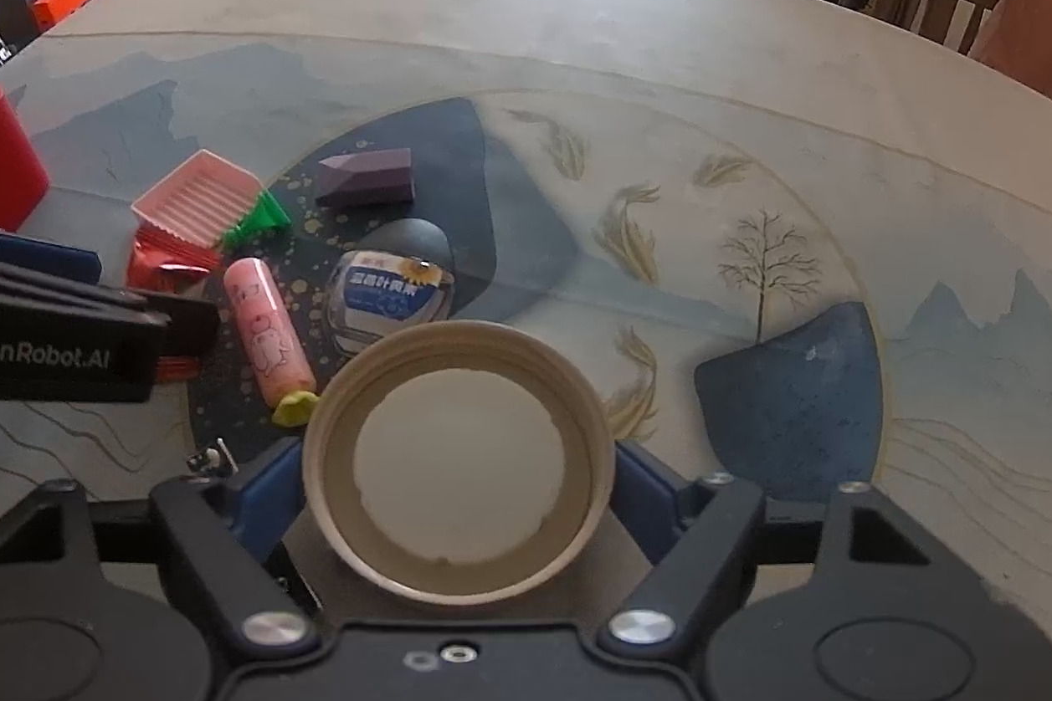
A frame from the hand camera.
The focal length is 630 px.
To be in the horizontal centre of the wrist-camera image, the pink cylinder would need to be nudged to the right.
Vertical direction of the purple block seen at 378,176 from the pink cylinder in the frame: up
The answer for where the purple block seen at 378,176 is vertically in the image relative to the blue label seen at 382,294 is up.
